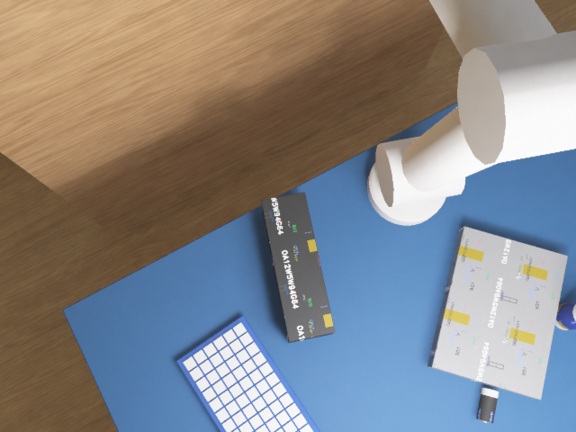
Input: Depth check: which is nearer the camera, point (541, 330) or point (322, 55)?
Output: Pretty sure it's point (541, 330).
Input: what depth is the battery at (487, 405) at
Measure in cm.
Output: Roughly 92.5 cm.
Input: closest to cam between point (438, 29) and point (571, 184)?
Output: Point (571, 184) is closer.
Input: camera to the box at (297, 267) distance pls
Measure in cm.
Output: About 92.4 cm from the camera.
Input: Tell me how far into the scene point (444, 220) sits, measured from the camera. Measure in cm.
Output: Around 102.0 cm.
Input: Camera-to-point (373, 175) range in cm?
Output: That's 100.1 cm.
